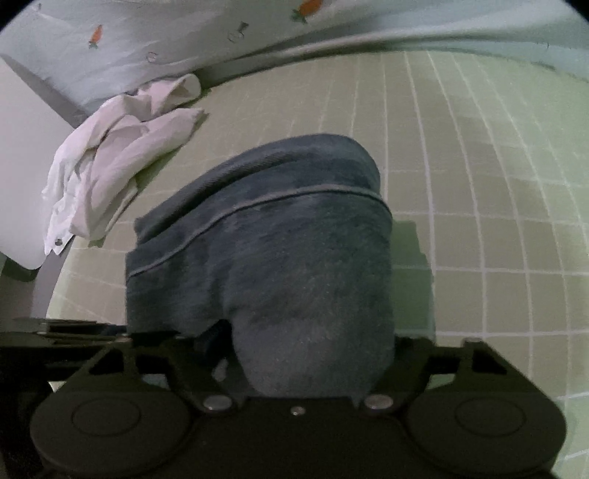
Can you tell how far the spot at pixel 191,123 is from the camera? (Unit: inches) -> It's roughly 15.6 in from the lens.
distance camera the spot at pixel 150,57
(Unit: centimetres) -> About 39.2 cm from the camera.
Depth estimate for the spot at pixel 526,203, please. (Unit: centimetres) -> 17.6 cm from the camera.
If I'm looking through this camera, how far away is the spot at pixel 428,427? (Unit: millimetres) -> Its depth is about 44 mm.
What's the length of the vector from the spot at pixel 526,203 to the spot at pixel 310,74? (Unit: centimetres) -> approx 36.7 cm
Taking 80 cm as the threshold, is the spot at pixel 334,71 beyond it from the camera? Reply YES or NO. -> NO
